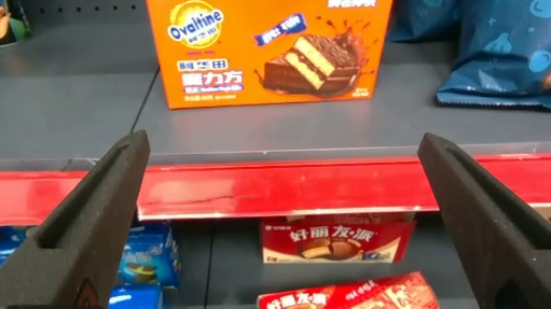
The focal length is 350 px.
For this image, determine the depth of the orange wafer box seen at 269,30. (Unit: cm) roughly 26.6 cm
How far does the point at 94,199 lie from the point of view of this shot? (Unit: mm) roughly 89 mm
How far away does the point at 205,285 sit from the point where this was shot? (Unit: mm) roughly 619 mm
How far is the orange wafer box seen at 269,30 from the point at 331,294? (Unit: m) roughly 0.387 m
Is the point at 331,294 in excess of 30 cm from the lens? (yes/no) yes
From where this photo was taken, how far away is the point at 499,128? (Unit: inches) roughly 10.9 in
